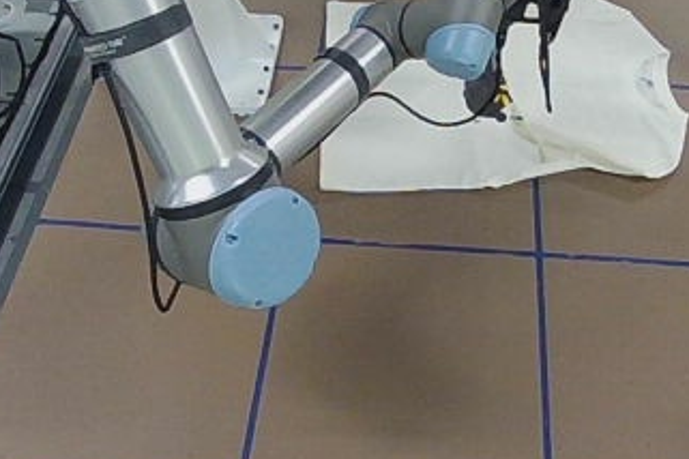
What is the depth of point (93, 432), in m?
1.065
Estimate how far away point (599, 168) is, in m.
1.326
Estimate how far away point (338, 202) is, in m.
1.298
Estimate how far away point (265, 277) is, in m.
0.734
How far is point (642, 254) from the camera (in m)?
1.239
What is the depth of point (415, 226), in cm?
127.0
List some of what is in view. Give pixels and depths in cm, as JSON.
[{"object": "black aluminium frame rail", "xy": [13, 95], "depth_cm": 244.8}]
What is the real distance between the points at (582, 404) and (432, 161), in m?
0.489
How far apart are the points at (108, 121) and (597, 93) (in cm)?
87.9
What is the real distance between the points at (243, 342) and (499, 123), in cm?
59.9
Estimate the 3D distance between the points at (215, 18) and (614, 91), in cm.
72.4
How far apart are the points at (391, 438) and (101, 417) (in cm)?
39.6
